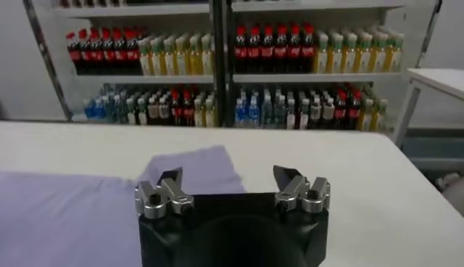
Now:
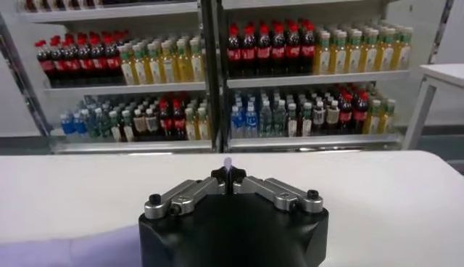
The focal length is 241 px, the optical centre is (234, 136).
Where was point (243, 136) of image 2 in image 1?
[245, 127]
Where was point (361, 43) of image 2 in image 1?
[356, 47]
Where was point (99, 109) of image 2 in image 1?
[118, 96]
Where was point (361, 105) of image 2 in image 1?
[355, 103]
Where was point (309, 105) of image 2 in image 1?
[307, 101]
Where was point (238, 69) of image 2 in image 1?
[243, 65]
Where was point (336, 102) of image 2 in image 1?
[332, 100]
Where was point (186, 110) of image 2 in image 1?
[195, 101]
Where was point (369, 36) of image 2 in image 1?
[364, 40]
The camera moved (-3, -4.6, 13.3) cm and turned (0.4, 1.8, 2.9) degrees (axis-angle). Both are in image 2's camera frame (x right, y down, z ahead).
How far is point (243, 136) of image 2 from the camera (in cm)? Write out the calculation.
In image 1: (245, 127)
Lens distortion: small
Without the rotation = (245, 127) rotated by (-0.4, -1.8, -2.9) degrees = (237, 128)
Disparity in y = 128 − 136 = -8 px, too small to triangulate
Depth by eye ≈ 133.2 cm
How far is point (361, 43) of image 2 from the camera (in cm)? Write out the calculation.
In image 1: (356, 47)
Lens distortion: small
Without the rotation = (356, 47) rotated by (-0.4, -1.8, -2.9) degrees = (342, 44)
Disparity in x = 342 − 361 = -19 px
Pixels from centre = 342 − 234 = 108 px
Depth = (focal length × move right − pixels from centre × move ahead) / disparity = (241 × (-3) − 108 × 13.3) / (-19) = (-723 − 1436.4) / (-19) = -2159.4 / (-19) = 113.7 cm
